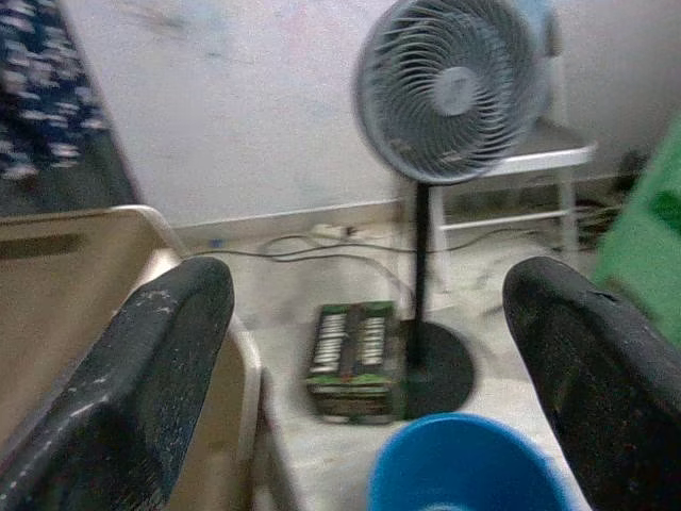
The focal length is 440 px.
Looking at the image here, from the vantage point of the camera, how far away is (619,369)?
0.208 ft

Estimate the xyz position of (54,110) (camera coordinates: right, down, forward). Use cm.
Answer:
(-53.7, -27.5, 80.2)

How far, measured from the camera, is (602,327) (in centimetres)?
6.9

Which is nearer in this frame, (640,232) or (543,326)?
(543,326)

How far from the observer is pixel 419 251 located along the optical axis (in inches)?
32.99

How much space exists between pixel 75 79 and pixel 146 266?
34.33 inches

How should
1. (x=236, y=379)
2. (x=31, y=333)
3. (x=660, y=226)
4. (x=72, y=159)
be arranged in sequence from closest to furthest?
1. (x=31, y=333)
2. (x=236, y=379)
3. (x=72, y=159)
4. (x=660, y=226)

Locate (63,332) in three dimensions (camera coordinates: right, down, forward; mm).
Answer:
(-150, 40, 232)

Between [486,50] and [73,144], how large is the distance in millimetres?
761

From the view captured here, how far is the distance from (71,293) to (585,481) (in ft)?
0.89

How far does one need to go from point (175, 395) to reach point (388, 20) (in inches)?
22.40

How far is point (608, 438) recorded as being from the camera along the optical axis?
0.07 meters

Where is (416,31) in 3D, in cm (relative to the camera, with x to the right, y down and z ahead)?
(9.3, -28.8, 54.7)

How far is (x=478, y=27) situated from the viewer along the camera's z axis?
557 millimetres

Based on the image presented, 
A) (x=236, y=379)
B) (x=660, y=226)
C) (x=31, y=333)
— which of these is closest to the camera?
(x=31, y=333)

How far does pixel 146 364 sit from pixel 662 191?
119.2 cm

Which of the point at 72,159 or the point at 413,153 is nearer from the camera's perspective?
the point at 413,153

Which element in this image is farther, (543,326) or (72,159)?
(72,159)

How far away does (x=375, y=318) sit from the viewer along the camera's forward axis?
95.4cm

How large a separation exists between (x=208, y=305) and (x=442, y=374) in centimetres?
97.3

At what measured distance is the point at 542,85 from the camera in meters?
0.59

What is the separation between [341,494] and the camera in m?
0.82

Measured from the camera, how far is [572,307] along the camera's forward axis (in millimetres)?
75
